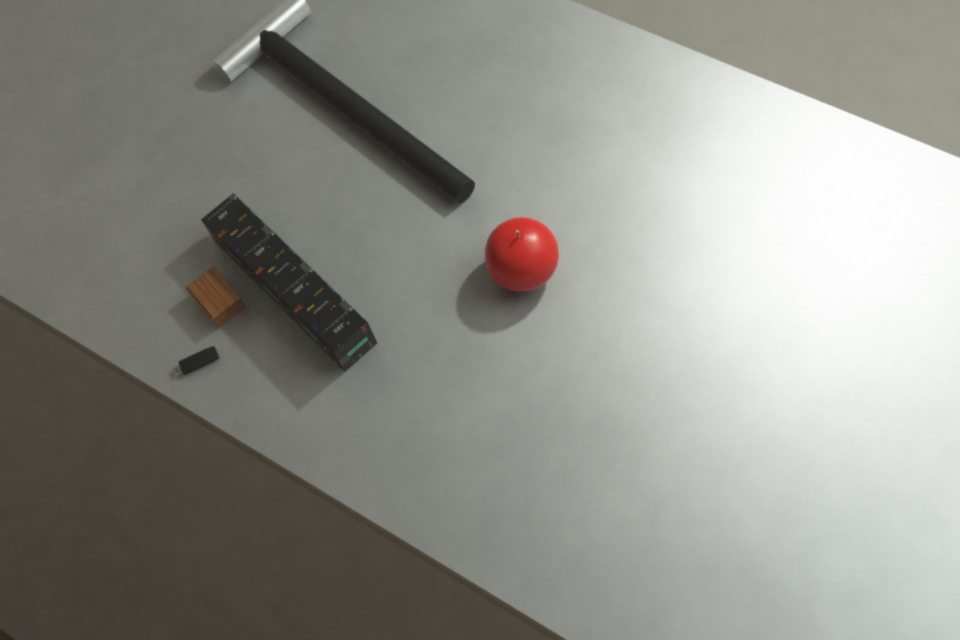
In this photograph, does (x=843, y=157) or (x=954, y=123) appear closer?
(x=843, y=157)

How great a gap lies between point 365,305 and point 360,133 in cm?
18.6

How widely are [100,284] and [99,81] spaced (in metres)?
0.238

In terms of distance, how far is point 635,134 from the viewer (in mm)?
1099

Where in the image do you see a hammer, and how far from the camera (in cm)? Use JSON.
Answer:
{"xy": [337, 95], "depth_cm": 112.9}

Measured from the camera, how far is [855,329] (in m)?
0.989

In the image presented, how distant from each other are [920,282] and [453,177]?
415 mm

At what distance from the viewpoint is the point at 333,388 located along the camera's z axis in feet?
3.352

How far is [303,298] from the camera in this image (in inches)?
39.92

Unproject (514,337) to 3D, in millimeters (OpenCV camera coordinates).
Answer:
(30, 15, 1023)

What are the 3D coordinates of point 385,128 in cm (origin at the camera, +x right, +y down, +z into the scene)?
(-8.8, -17.9, 110.4)

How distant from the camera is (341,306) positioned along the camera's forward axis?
1.006 metres

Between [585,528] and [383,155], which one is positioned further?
[383,155]

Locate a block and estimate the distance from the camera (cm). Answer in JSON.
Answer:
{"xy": [216, 297], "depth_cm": 105.1}

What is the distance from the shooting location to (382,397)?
1013 millimetres

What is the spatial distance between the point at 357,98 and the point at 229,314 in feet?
0.795

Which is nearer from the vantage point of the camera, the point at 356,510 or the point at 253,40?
the point at 356,510

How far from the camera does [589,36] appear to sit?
45.45 inches

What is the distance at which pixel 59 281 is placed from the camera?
1.103 m
